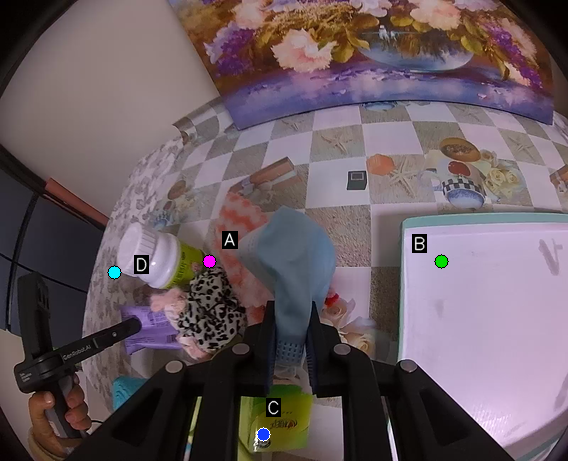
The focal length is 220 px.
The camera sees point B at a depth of 14.7 cm.
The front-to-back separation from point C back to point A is 12.2 cm.
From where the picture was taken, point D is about 36.3 cm away.
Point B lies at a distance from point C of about 19.5 cm.
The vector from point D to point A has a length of 31.5 cm.
